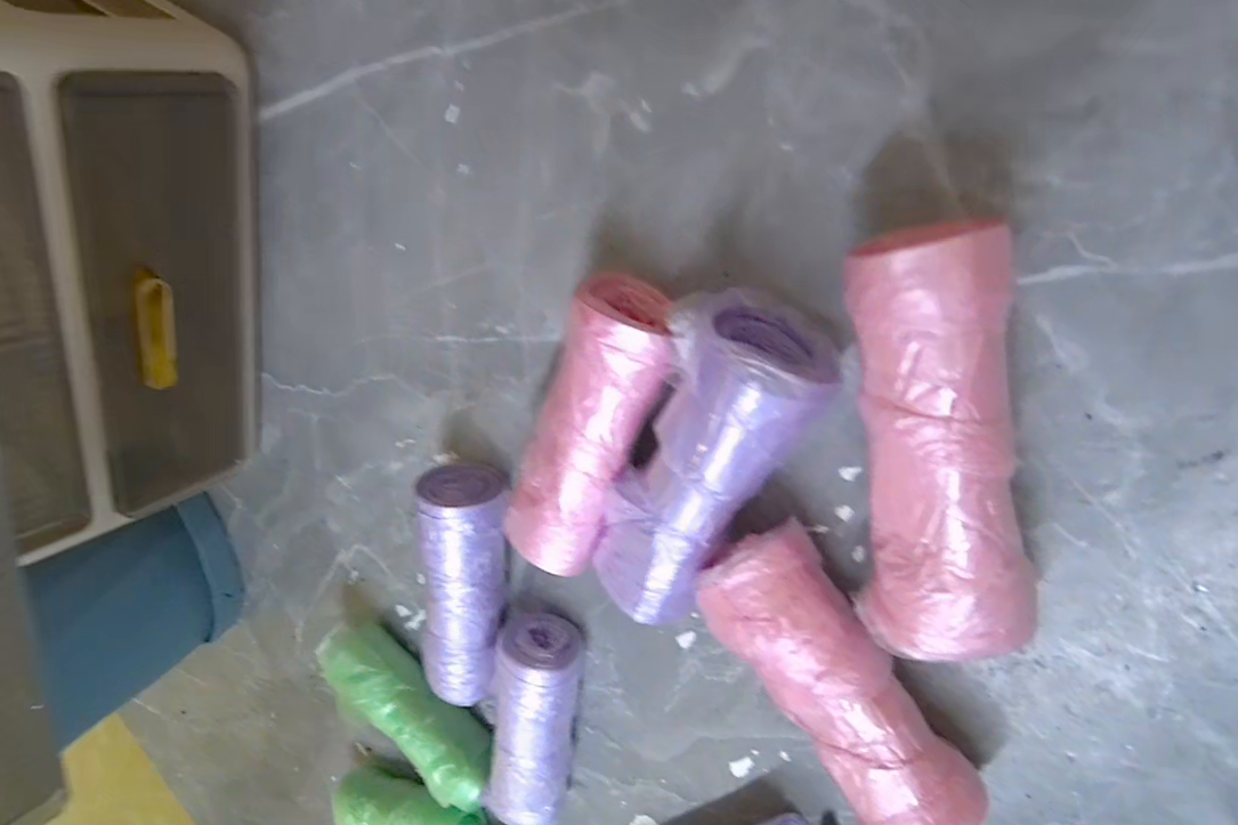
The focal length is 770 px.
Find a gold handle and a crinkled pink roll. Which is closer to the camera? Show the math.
Gold handle: pixel (150, 293), depth ~ 32.0 cm
Crinkled pink roll: pixel (773, 607), depth ~ 23.1 cm
Depths: 23.1 < 32.0
Closer: crinkled pink roll
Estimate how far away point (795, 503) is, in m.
0.251
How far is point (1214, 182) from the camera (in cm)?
16.5
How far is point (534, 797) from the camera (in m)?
0.345
